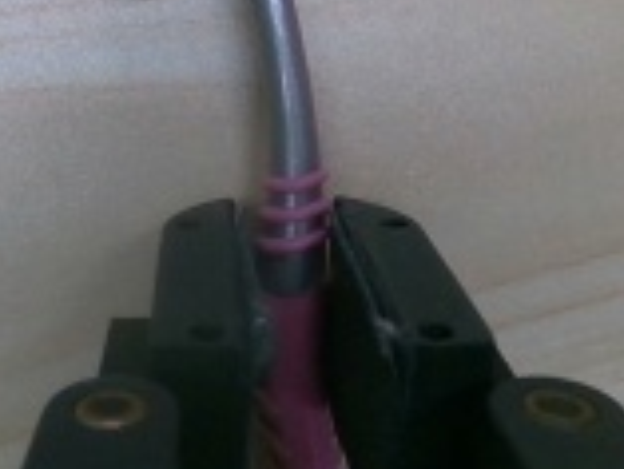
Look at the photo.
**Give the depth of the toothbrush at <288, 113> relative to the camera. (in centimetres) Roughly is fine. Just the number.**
10

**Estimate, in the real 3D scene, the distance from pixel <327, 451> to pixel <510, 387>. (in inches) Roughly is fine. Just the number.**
1

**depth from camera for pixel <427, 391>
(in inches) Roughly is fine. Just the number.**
3

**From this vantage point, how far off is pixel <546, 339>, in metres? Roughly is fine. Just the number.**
0.12

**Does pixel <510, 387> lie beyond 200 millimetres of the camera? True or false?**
false

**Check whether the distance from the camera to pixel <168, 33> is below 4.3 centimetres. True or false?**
false

